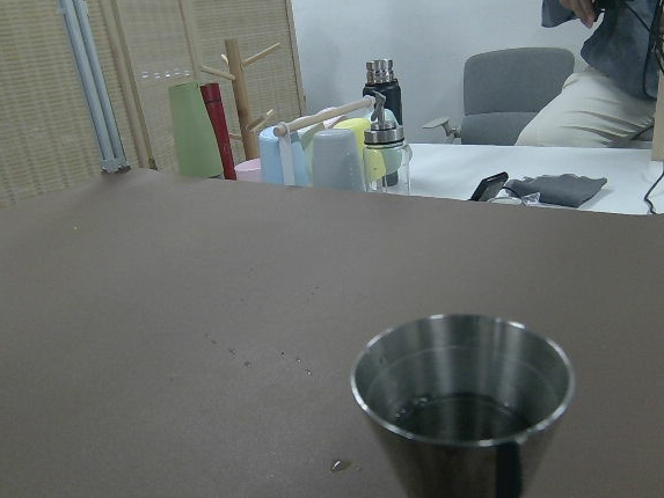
Query: Now determine: the spot at column 131, row 56 or the spot at column 148, row 203, which is farther from the camera? Answer in a sentence.
Result: That would be the spot at column 131, row 56.
Query: Give an estimate of the distance between the spot at column 376, row 134 and the spot at column 648, row 269. Measure in cm. Answer in a sentence.
Result: The distance is about 37.7 cm.
Query: For the spot at column 386, row 408 and the spot at column 376, row 134, which is farther from the camera? Answer in a sentence.
Result: It would be the spot at column 376, row 134.
Query: Which would the camera see as farther away: the spot at column 648, row 269 or the spot at column 55, row 291? Answer in a sentence.
Result: The spot at column 55, row 291 is further.
Query: I'm wondering how far the spot at column 332, row 286 is from the spot at column 131, row 56. Measure in cm. Answer in a sentence.
Result: It comes to 133.0 cm.
